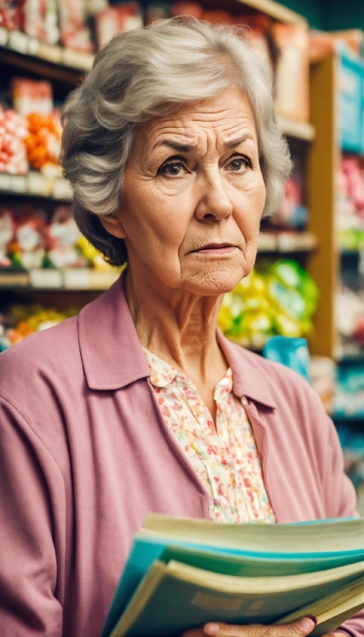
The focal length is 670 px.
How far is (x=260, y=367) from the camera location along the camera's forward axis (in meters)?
1.64

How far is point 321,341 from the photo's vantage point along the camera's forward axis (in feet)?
12.0

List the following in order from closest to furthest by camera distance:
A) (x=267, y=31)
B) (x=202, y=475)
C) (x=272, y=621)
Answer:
(x=272, y=621) < (x=202, y=475) < (x=267, y=31)

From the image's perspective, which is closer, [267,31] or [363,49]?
[267,31]

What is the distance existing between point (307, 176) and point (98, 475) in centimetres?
280

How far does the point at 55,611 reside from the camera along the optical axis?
1.09 m

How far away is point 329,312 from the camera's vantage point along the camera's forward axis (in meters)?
3.61

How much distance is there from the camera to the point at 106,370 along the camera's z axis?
129 cm

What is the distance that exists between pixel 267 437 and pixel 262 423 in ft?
0.11

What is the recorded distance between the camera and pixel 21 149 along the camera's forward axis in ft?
7.00

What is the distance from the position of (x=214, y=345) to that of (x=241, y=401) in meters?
0.15

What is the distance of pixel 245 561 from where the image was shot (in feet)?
2.82

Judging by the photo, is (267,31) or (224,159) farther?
(267,31)

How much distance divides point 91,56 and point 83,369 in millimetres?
1500

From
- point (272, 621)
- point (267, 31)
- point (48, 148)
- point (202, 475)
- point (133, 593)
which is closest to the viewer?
point (133, 593)

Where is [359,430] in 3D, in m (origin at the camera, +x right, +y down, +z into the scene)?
(1.11, 0.70, 4.18)

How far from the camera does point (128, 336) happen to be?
1.35m

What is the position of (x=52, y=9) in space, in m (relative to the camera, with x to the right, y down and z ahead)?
(-0.43, -1.04, 2.26)

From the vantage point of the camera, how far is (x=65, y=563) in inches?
45.6

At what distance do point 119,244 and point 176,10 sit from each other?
5.72ft

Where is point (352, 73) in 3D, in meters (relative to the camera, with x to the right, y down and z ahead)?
(0.95, -1.36, 3.73)

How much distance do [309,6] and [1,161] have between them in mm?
3830

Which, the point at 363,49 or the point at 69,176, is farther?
the point at 363,49
